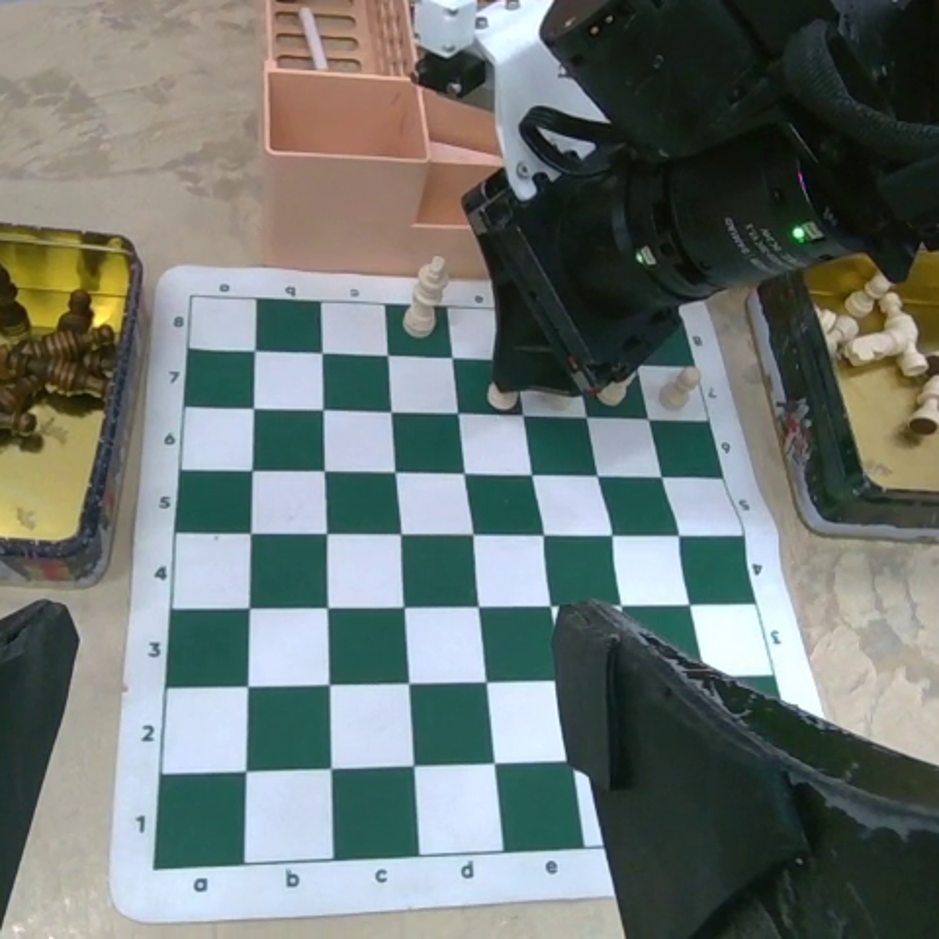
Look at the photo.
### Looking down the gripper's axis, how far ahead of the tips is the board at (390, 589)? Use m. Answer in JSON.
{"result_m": 0.154}

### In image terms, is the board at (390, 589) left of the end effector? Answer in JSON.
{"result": false}

